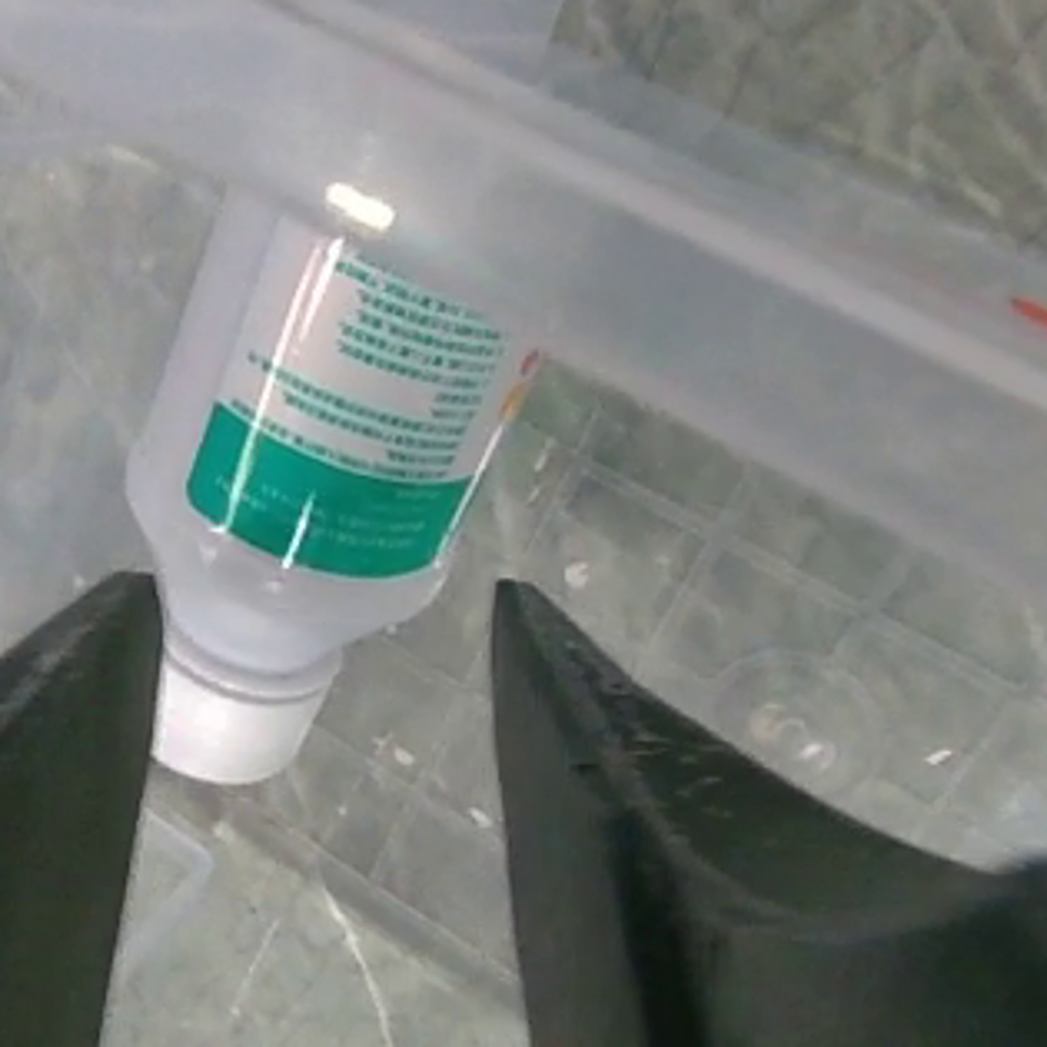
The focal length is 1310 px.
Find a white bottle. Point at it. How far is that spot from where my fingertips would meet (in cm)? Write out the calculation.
Where the fingertips would meet: pixel (386, 622), depth ~ 14.9 cm
White bottle: pixel (330, 413), depth ~ 14.9 cm
Forward = object depth - fingertip depth = 14.9 - 14.9 = 0.0 cm
Right of the fingertips ~ -0.6 cm
Down from the fingertips ~ -2.4 cm
Total distance = sqrt(forward**2 + right**2 + down**2) = sqrt(0.0**2 + (-0.6)**2 + (-2.4)**2) = 2.5 cm
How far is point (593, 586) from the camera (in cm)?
19.1
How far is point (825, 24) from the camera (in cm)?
15.8
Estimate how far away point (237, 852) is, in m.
0.234
